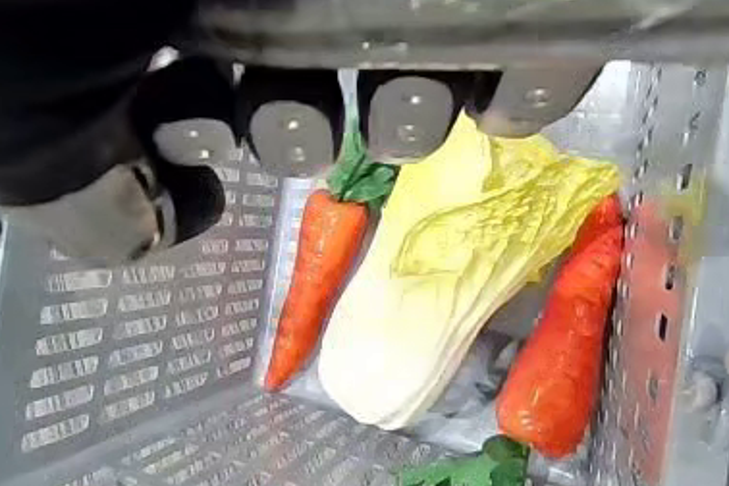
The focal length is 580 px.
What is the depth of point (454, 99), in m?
0.088
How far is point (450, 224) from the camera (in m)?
0.305
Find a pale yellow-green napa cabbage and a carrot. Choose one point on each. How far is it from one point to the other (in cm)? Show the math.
Pale yellow-green napa cabbage: pixel (479, 216), depth: about 29.9 cm
Carrot: pixel (546, 400), depth: about 29.0 cm
Difference in the image plane: about 9.6 cm
Depth difference = 29.9 - 29.0 = 0.9 cm
Total distance = sqrt(difference in the image plane^2 + depth difference^2) = sqrt(9.6^2 + 0.9^2) = 9.6 cm
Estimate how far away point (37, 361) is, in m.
0.280
